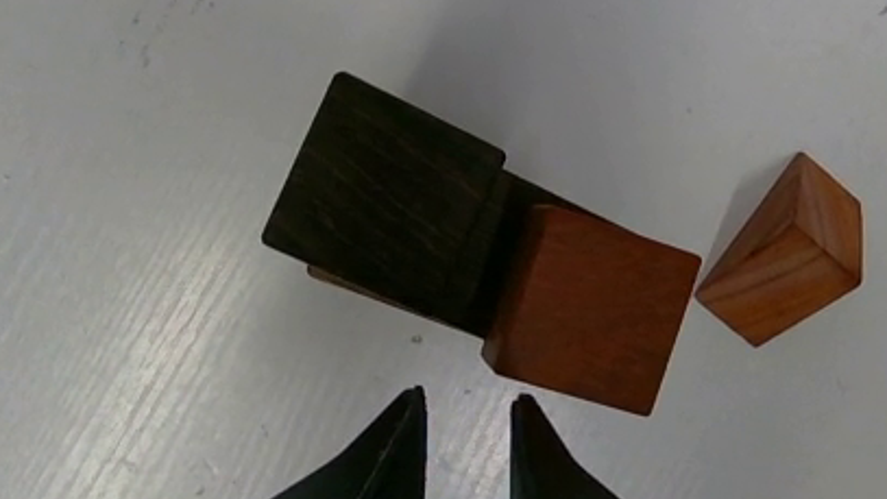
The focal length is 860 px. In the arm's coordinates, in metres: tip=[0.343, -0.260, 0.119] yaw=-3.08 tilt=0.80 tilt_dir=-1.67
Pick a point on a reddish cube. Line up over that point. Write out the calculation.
Reddish cube: pixel (589, 308)
Spot straight below the gripper: (419, 330)
Gap right in the picture ≈ 0.020 m
Gap up in the picture ≈ 0.018 m
Picture right, in the arm's axes = (cos(yaw), sin(yaw)) = (cos(-3.08), sin(-3.08)) = (-0.998, -0.062)
Picture up, in the arm's axes = (-sin(yaw), cos(yaw)) = (0.062, -0.998)
Move = gap right · picture right + gap up · picture up = 0.020 · (-0.998, -0.062) + 0.018 · (0.062, -0.998) = (-0.019, -0.019) m
Target = tip + move = (0.343, -0.260) + (-0.019, -0.019) = (0.324, -0.279) m
Length of the move = √((-0.019)² + (-0.019)²) = 0.027 m
Lined up before moving (within 0.02 m)? 0.027 ≥ 0.02, so no
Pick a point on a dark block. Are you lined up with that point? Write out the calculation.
Dark block: pixel (393, 199)
Spot straight below the gripper: (419, 330)
Gap right in the picture ≈ -0.013 m
Gap up in the picture ≈ 0.035 m
Picture right, in the arm's axes = (cos(yaw), sin(yaw)) = (cos(-3.08), sin(-3.08)) = (-0.998, -0.062)
Picture up, in the arm's axes = (-sin(yaw), cos(yaw)) = (0.062, -0.998)
Move = gap right · picture right + gap up · picture up = -0.013 · (-0.998, -0.062) + 0.035 · (0.062, -0.998) = (0.015, -0.034) m
Target = tip + move = (0.343, -0.260) + (0.015, -0.034) = (0.358, -0.294) m
Length of the move = √(0.015² + (-0.034)²) = 0.037 m
Lined up (within 0.02 m)? 0.037 ≥ 0.02, so no
